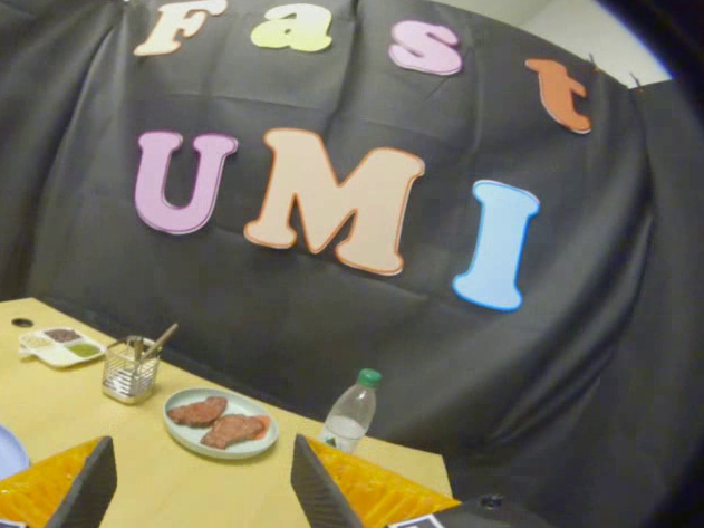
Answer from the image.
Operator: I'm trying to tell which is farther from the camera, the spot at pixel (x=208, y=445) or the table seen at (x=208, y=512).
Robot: the spot at pixel (x=208, y=445)
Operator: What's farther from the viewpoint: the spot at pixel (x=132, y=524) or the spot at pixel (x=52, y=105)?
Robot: the spot at pixel (x=52, y=105)
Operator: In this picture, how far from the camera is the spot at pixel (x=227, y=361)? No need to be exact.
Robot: 0.82 metres
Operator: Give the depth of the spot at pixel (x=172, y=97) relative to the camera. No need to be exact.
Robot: 0.86 metres
